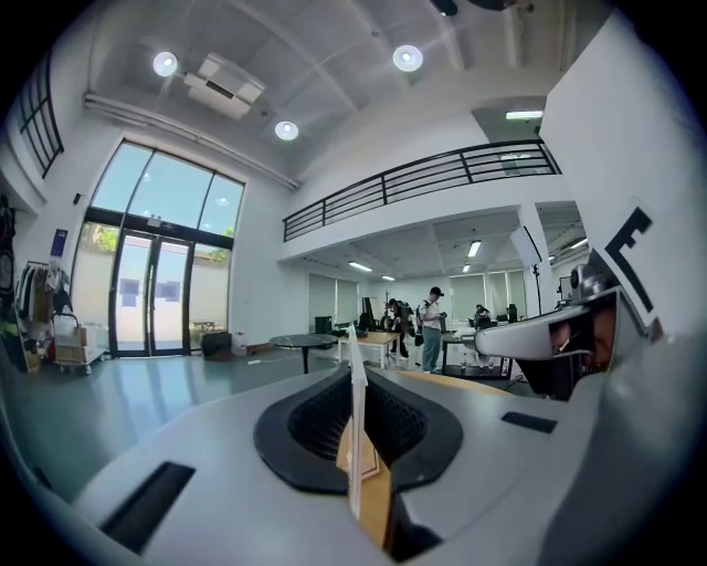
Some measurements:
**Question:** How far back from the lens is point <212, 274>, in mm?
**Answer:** 3018 millimeters

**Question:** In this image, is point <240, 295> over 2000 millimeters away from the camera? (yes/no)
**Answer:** yes

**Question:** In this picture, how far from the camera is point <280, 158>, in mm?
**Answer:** 3858 millimeters

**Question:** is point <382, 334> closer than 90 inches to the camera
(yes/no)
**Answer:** no

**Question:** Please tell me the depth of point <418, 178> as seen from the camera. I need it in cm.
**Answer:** 238.1 centimeters

